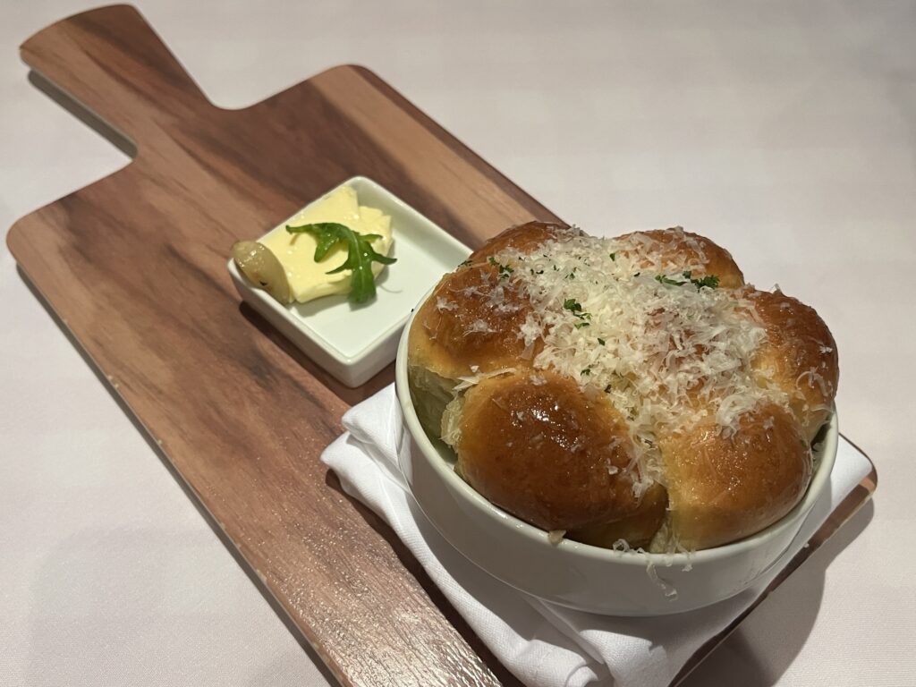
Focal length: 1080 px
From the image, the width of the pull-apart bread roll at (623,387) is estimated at 11.9 cm.
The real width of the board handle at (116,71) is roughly 5.5 cm.
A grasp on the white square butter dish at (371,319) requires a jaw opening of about 7.8 cm.
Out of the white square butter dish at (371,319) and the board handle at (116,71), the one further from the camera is the board handle.
